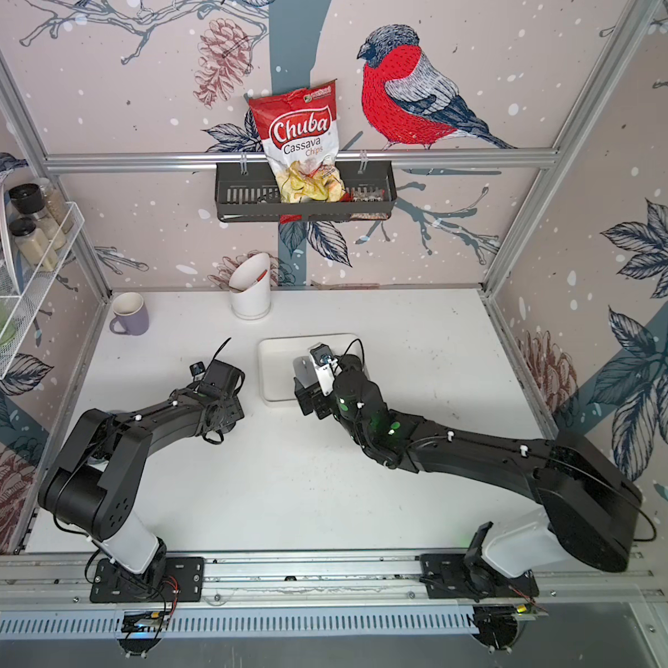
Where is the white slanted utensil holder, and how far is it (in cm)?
(250, 286), 105.9 cm
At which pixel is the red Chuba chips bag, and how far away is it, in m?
(298, 132), 0.809 m
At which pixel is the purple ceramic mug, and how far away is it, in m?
(131, 314), 1.036 m
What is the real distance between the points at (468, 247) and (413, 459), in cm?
82.0
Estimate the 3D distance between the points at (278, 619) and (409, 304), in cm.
84.4
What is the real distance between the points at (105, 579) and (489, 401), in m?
0.911
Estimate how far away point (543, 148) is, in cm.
94.4
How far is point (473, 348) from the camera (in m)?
1.087
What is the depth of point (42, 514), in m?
0.830
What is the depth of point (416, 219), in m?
1.126
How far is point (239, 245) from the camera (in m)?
1.169
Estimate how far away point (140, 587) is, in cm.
67.2
